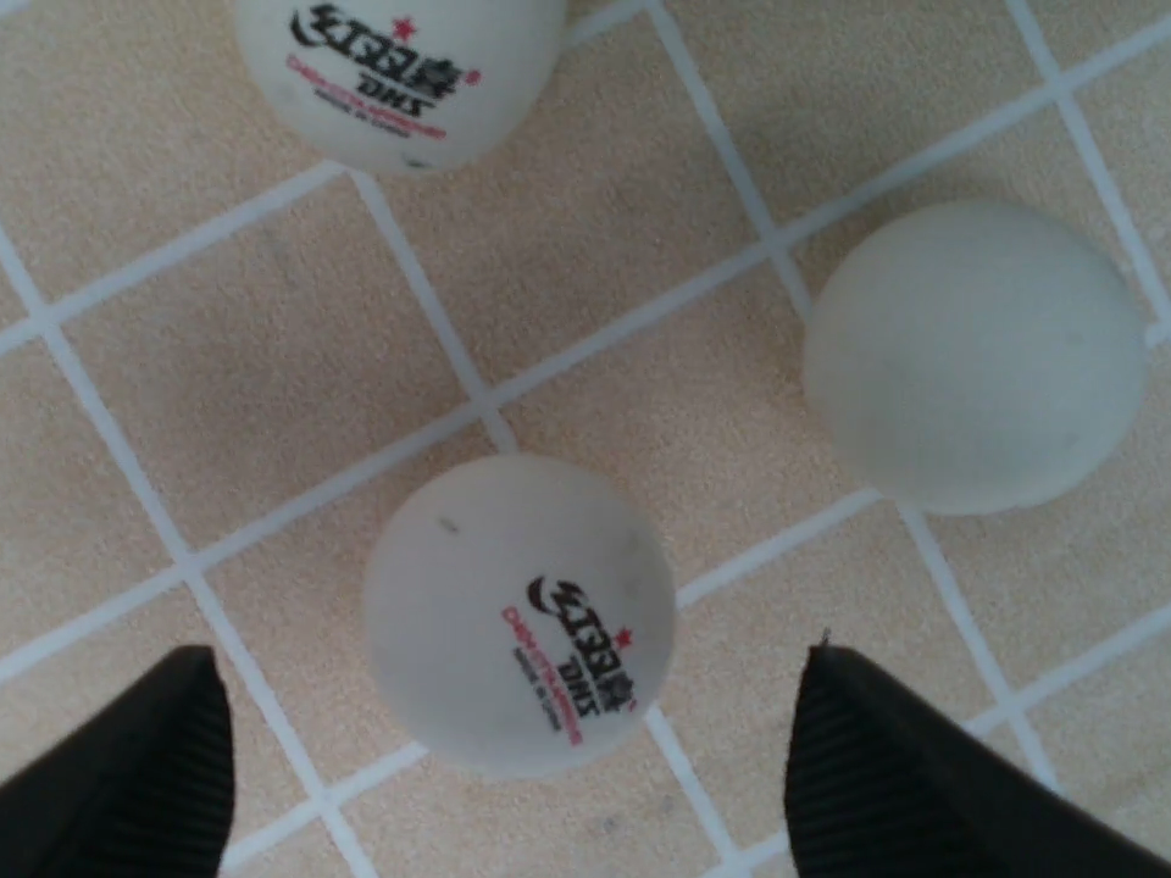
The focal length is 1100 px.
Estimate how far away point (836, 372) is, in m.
0.139
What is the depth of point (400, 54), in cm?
12.0
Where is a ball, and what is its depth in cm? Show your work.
Pixel: (976, 337)
Edges: (975, 200), (975, 513)
Apparent size = 513 - 200 = 313 px
Physical size ~ 3.9 cm
Depth = focal length * physical size / apparent size = 1100 * 3.9 / 313 = 13.7 cm
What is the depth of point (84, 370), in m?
0.154
